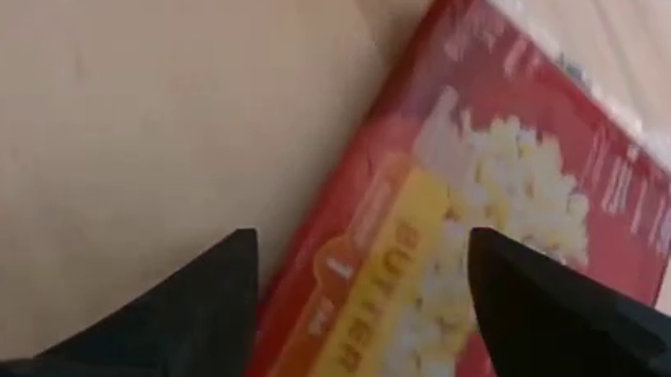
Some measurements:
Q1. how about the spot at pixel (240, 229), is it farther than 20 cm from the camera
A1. no

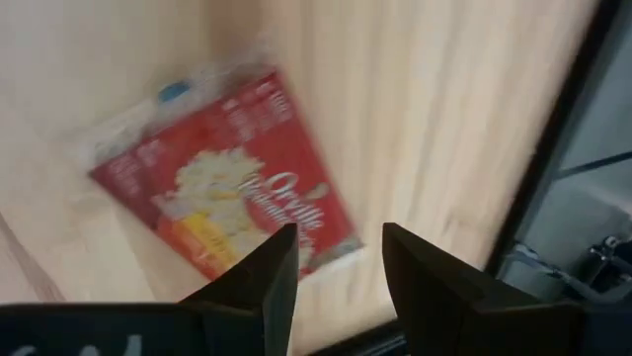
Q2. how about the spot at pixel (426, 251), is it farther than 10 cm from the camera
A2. no

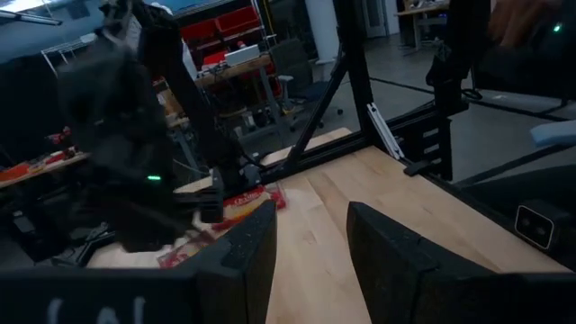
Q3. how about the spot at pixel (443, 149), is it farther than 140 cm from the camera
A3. no

